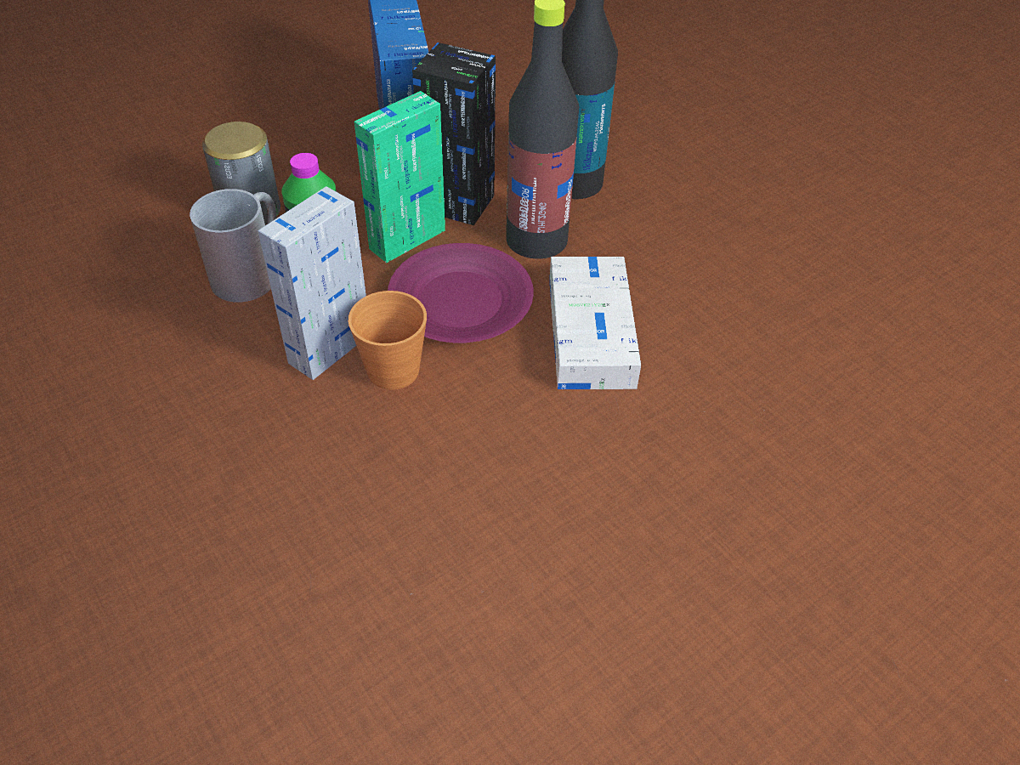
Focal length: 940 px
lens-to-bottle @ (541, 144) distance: 40.0 inches
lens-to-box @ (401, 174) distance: 41.6 inches
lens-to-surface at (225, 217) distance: 42.3 inches
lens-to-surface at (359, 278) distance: 38.5 inches
